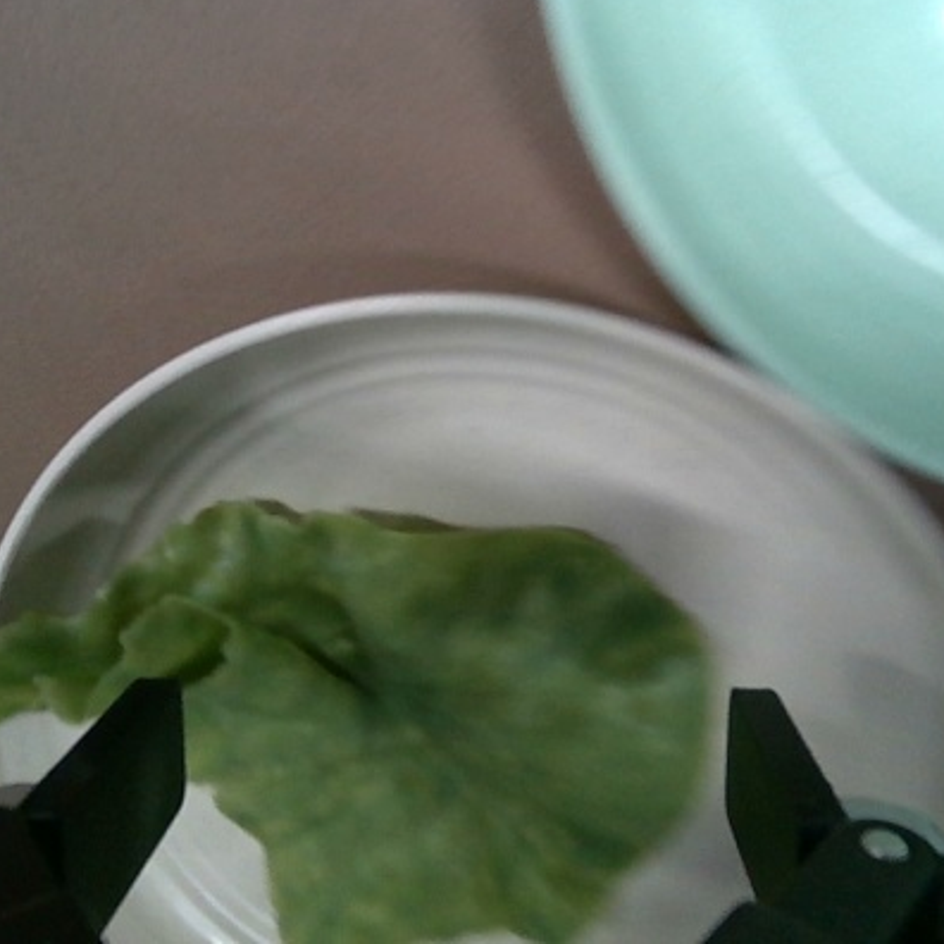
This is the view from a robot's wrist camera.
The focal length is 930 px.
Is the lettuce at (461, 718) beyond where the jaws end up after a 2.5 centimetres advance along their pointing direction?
no
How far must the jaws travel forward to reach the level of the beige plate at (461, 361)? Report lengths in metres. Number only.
0.007
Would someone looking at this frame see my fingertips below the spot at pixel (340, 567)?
yes
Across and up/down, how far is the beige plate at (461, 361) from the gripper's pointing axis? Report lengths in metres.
right 0.001 and up 0.066
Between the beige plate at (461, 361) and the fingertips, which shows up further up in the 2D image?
the beige plate at (461, 361)
